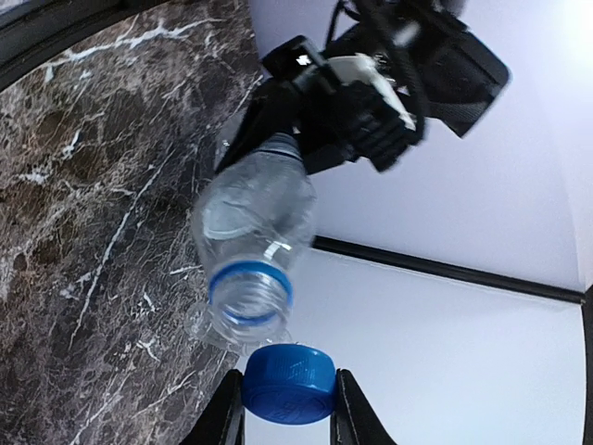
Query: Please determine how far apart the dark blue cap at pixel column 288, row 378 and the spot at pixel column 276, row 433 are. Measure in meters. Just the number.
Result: 0.684
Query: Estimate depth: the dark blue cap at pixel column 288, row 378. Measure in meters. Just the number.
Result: 0.079
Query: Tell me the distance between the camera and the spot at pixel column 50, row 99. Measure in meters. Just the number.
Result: 0.214
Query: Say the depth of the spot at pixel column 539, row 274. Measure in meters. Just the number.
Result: 0.691
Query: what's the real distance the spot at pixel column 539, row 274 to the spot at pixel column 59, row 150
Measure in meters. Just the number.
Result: 1.049
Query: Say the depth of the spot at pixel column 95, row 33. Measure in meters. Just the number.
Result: 0.233
